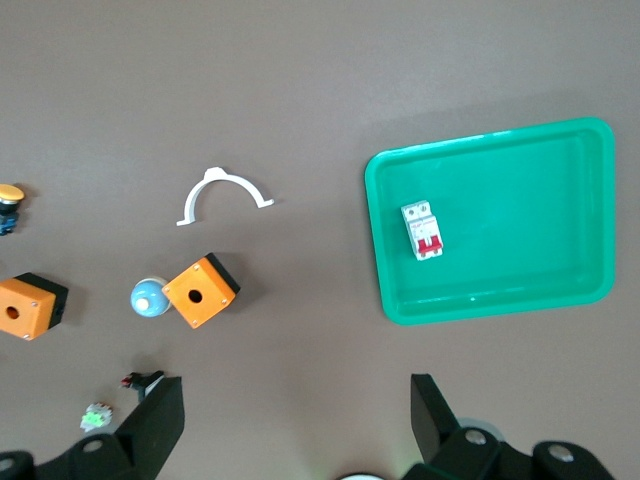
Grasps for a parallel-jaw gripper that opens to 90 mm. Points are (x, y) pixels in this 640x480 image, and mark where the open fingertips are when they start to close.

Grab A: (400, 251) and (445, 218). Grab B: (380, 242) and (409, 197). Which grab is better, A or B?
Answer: A

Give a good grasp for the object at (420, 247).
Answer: [[401, 234], [441, 223]]

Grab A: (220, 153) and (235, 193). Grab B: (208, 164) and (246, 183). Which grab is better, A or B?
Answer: A

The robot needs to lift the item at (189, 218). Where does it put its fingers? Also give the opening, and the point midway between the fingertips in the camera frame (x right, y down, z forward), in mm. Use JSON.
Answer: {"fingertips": [[209, 162], [217, 187]], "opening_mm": 39, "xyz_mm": [-163, -100, 579]}

